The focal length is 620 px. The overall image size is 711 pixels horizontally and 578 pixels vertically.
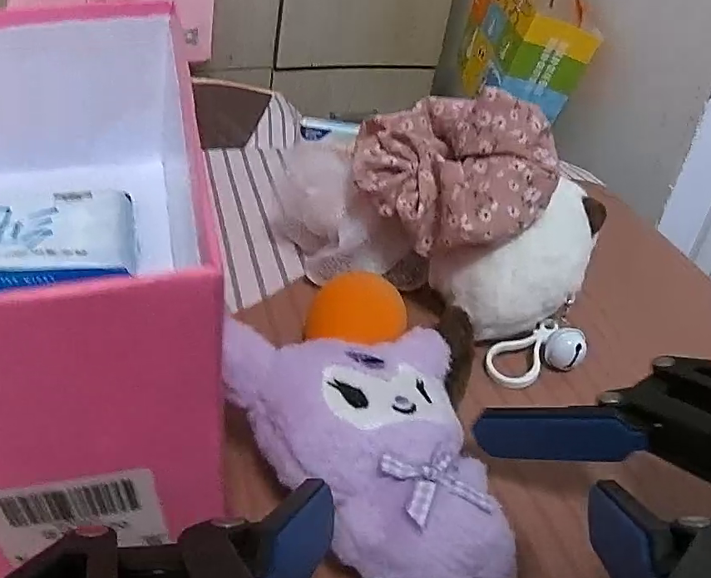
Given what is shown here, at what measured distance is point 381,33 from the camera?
114.4 centimetres

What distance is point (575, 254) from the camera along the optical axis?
270 mm

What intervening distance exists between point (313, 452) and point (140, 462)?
55 millimetres

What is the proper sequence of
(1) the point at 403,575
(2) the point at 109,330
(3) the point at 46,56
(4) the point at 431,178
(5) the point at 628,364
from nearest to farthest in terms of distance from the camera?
1. (2) the point at 109,330
2. (1) the point at 403,575
3. (4) the point at 431,178
4. (5) the point at 628,364
5. (3) the point at 46,56

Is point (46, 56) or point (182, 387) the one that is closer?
point (182, 387)

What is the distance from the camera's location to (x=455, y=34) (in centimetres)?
117.5

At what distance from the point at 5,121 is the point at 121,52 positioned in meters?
0.08

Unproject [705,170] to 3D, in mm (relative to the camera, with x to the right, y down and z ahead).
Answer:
(441, -164, 697)

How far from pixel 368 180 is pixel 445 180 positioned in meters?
0.04

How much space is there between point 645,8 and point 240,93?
0.54 m

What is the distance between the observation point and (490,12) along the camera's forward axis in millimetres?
889

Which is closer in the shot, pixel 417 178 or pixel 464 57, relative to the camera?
pixel 417 178

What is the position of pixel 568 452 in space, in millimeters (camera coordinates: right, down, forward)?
(69, 53, 189)

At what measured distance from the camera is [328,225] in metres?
0.30

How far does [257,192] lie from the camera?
38.3 cm

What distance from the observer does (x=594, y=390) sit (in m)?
0.27

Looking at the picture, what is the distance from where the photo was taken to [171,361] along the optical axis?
0.395 feet

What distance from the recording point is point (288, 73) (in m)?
1.12

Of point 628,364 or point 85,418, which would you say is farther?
point 628,364

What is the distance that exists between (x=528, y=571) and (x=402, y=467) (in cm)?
6.6

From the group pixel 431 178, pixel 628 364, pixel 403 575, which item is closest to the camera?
pixel 403 575

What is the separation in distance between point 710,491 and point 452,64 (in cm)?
112.7

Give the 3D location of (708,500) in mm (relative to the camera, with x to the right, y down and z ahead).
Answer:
(146, 87, 218)
